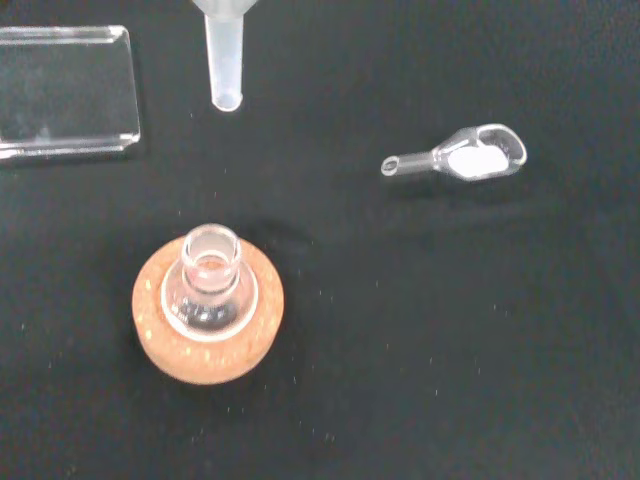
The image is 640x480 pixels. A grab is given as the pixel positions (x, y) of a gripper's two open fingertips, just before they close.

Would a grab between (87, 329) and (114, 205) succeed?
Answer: No

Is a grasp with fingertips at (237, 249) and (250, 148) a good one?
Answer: No

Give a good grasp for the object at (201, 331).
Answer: [[125, 335], [245, 205]]

